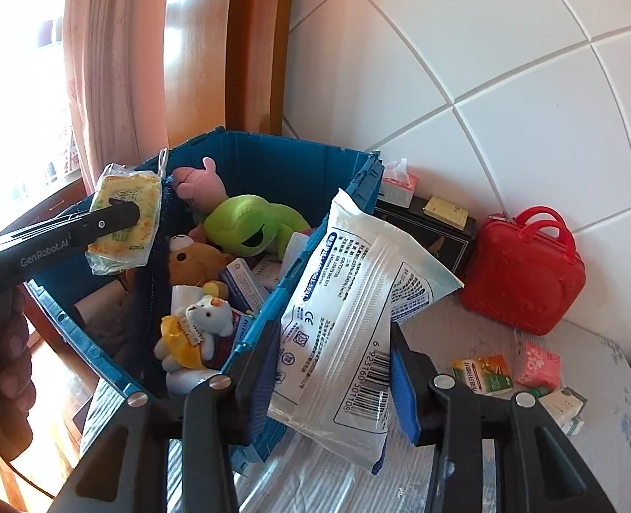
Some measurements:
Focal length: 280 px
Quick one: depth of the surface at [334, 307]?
Maybe 10.9 centimeters.
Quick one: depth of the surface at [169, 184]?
Maybe 42.7 centimeters.
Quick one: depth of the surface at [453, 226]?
Maybe 57.8 centimeters.
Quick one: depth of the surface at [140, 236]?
Maybe 18.1 centimeters.
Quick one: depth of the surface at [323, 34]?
Maybe 56.3 centimeters.
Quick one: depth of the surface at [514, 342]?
Maybe 55.0 centimeters.
